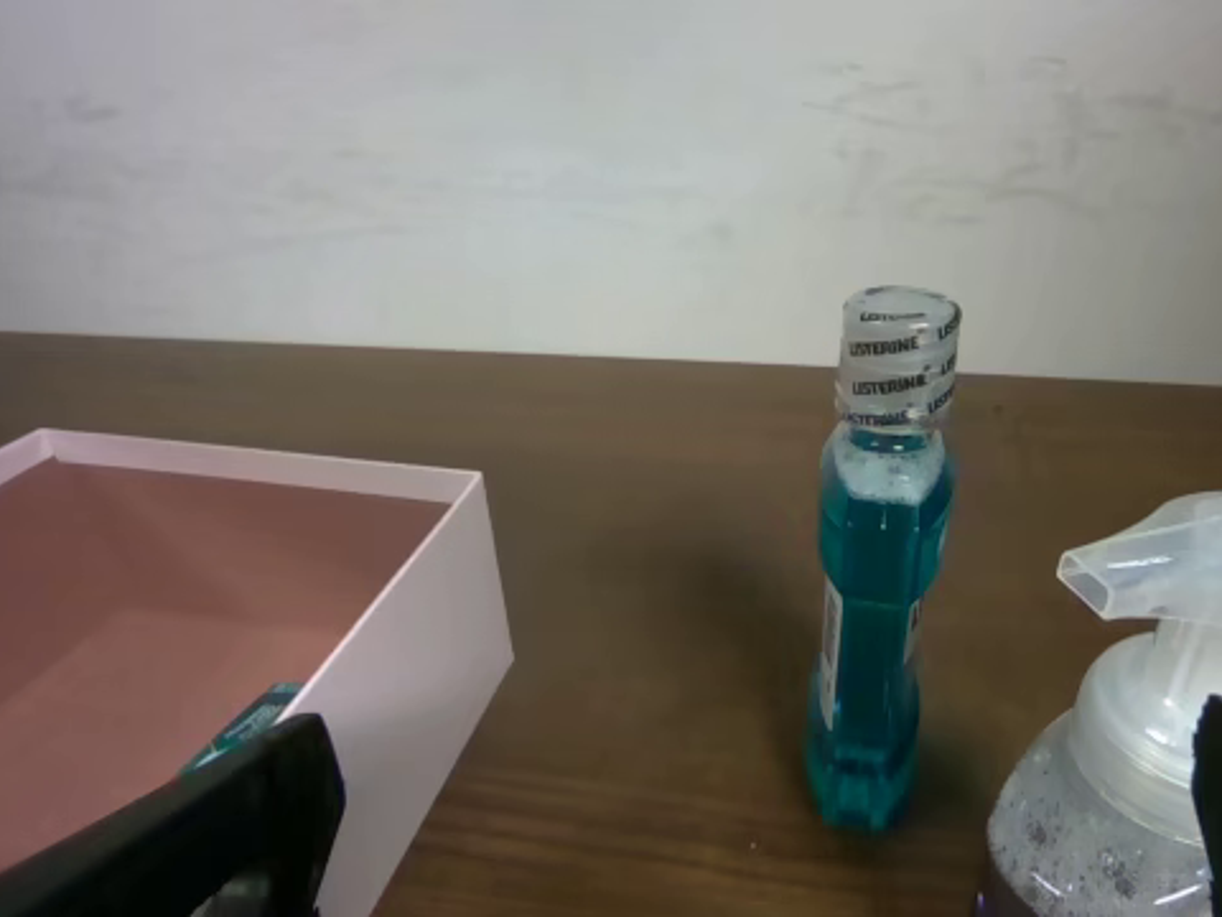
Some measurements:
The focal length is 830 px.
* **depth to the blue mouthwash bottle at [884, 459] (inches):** 8.5
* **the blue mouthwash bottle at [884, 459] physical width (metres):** 0.032
